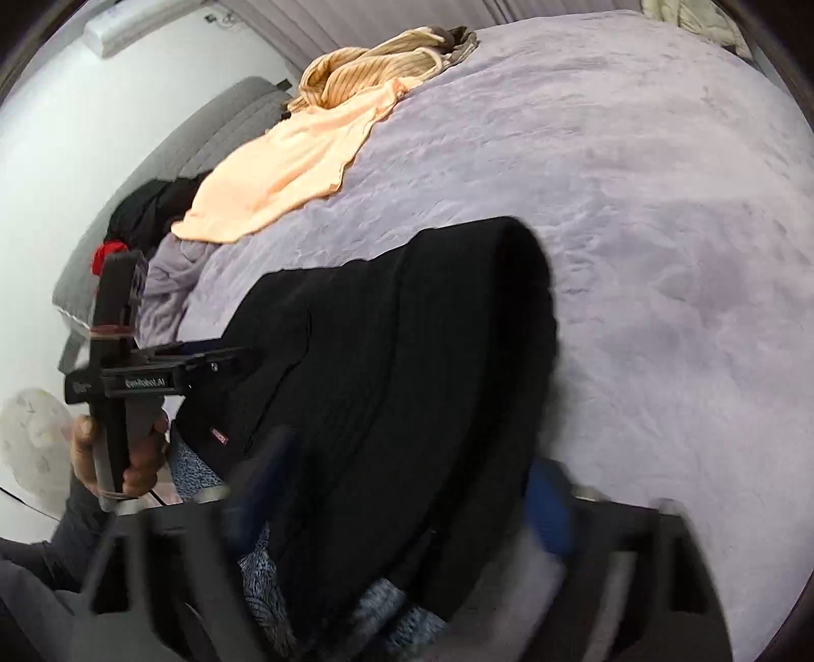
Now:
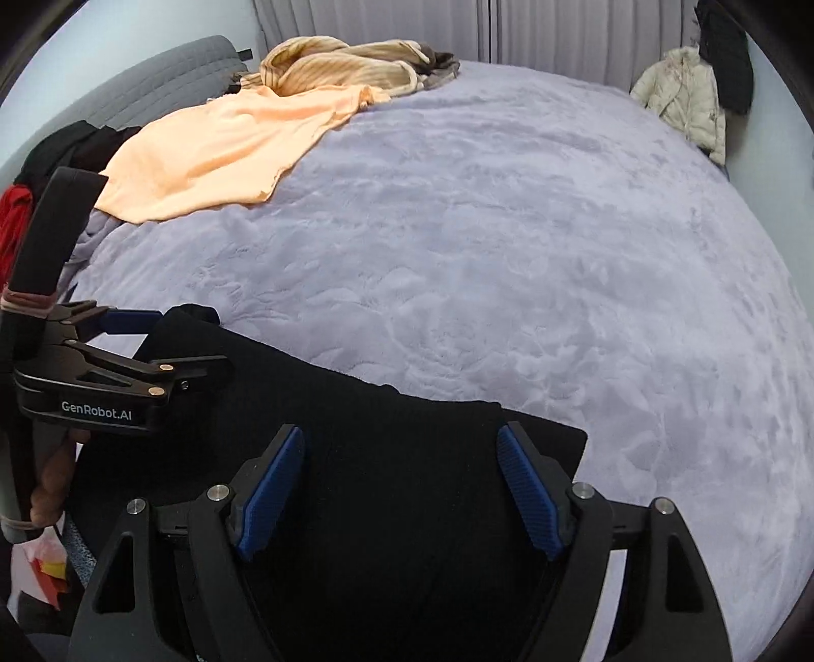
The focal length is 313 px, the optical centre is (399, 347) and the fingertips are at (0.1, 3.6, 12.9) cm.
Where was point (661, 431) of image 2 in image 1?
[692, 263]
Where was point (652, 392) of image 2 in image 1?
[676, 231]
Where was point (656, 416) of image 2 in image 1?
[683, 250]
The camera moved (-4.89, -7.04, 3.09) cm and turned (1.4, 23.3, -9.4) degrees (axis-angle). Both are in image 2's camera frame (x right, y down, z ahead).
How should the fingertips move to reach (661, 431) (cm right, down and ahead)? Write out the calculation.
Same point in image 1: (692, 263)
Lens distortion: significant, but it mostly cancels in the depth
Without the rotation = (692, 263) rotated by (-1.4, -23.3, 9.4) degrees = (518, 318)
Disparity in x = 518 - 661 = -143 px
Pixels from centre = 518 - 399 = 119 px
Depth = (focal length × move right - pixels from centre × move ahead) / disparity = (313 × (-4.89) - 119 × 3.09) / (-143) = (-1530.57 - 367.71) / (-143) = -1898.28 / (-143) = 13.3 cm
Right of the camera ≈ 15.7 cm
Down from the camera ≈ 5.0 cm
From the fingertips = (right, down, depth) - fingertips = (15.7, 5.0, 13.3) - (0.1, 3.6, 12.9) = (15.6, 1.4, 0.4) cm
If I closed now, would that point be between the fingertips? no
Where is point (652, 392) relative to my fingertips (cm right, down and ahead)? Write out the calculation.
Same point in image 1: (676, 231)
Lens distortion: too large to triangulate
Depth ≈ 14.8 cm
Right of the camera ≈ 16.0 cm
Down from the camera ≈ 2.8 cm
From the fingertips = (right, down, depth) - fingertips = (16.0, 2.8, 14.8) - (0.1, 3.6, 12.9) = (15.9, -0.8, 1.9) cm
If I closed now, would that point be between the fingertips? no
